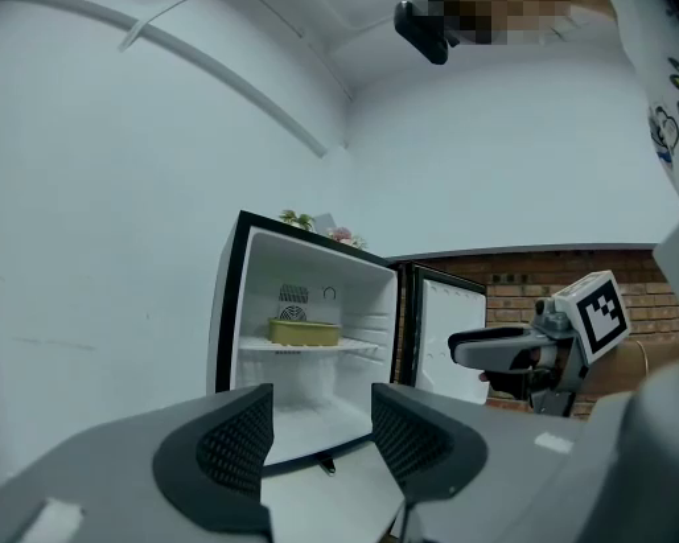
Operator: Quick one: depth of the container at (304, 334)?
Robot: I'd estimate 390 mm.
Operator: Straight-line distance, the container at (304, 334) to point (180, 169)?
Robot: Around 749 mm, point to point.
Operator: In this picture, how far from the camera is point (198, 130)?
Robot: 622 mm.
Operator: depth of point (196, 254)
Robot: Depth: 613 mm.
